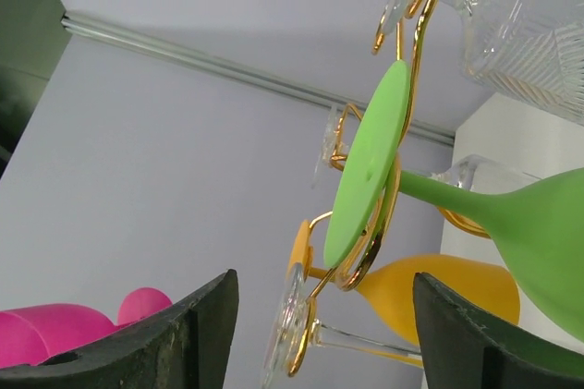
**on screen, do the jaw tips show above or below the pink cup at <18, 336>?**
above

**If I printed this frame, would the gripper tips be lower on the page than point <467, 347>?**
no

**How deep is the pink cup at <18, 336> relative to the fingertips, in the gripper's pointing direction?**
4.4 centimetres

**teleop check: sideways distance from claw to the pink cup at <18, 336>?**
22.9 centimetres to the left

